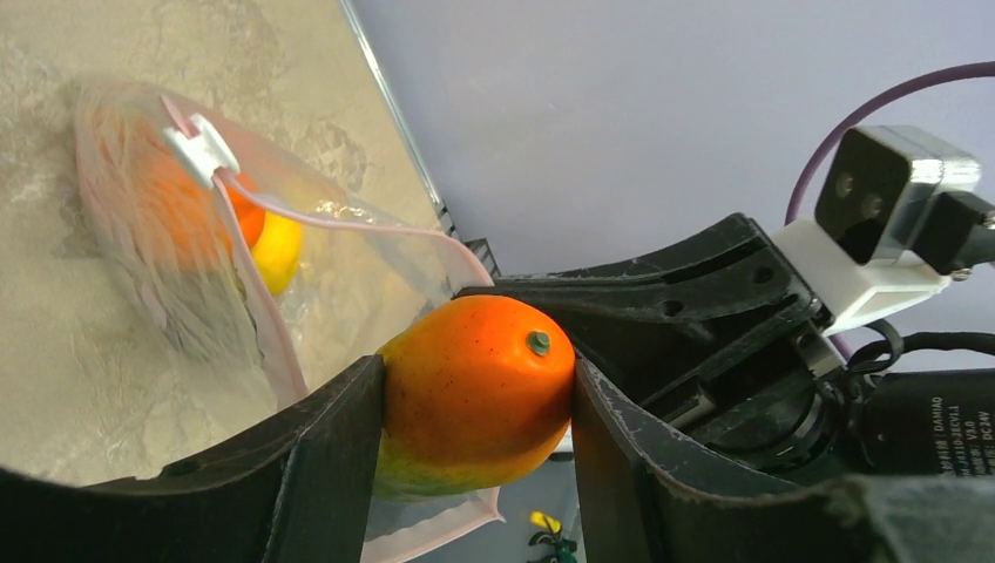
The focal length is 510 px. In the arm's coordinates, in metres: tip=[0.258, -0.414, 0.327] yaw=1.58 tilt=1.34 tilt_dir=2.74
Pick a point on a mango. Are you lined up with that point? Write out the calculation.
Mango: pixel (478, 386)
Going straight down, the gripper lands at: (39, 389)
Error right in the image ~ -0.017 m (measured in the arm's xy plane; from this camera angle, the point appears right of the landing spot)
Error up in the image ~ -0.007 m
Image right, in the arm's axes = (cos(yaw), sin(yaw)) = (cos(1.58), sin(1.58)) = (-0.009, 1.000)
Image up, in the arm's axes = (-sin(yaw), cos(yaw)) = (-1.000, -0.009)
Move = error right * image right + error up * image up = -0.017 * (-0.009, 1.000) + (-0.007) * (-1.000, -0.009) = (0.007, -0.017) m
Goal = tip + move = (0.258, -0.414) + (0.007, -0.017) = (0.265, -0.431) m
Length of the move = sqrt(0.007**2 + (-0.017)**2) = 0.018 m
Lined up (within 0.02 m)? 0.018 < 0.02, so yes
